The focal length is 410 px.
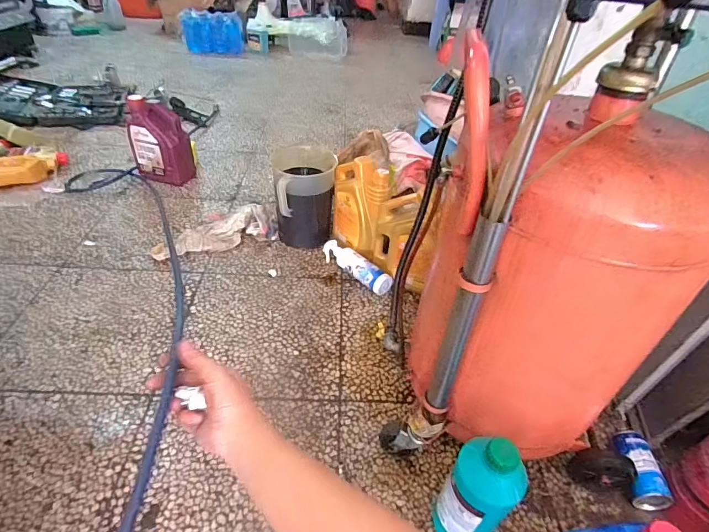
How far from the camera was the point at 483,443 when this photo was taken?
569 mm

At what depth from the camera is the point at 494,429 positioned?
68.7 cm

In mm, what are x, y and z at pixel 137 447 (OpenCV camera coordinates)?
(-403, 338, 759)

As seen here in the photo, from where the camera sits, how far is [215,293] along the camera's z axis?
3.522ft

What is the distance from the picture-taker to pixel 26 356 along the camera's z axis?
2.901 feet

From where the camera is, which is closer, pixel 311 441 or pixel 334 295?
pixel 311 441

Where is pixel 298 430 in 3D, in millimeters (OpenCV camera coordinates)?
(-111, 327, 810)

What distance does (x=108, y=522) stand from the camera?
2.184 ft

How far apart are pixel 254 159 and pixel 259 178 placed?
0.158m

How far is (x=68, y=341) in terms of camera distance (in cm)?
92.5

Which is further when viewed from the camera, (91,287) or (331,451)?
(91,287)

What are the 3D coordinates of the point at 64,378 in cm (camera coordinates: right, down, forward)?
(-60.9, 23.6, 85.7)

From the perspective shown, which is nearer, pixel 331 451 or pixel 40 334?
pixel 331 451

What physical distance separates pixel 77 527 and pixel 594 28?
1.511 m

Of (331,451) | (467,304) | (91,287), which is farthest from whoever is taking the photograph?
(91,287)

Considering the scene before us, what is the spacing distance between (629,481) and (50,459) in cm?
101.2

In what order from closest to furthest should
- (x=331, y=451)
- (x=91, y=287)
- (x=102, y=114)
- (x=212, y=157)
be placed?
(x=331, y=451), (x=91, y=287), (x=212, y=157), (x=102, y=114)

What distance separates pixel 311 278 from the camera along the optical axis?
1150 mm

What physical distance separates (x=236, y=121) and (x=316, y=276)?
3.710 feet

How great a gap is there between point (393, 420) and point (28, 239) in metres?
1.155

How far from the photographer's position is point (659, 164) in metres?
0.433

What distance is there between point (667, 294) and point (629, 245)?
101mm

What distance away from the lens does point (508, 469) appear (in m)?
0.549
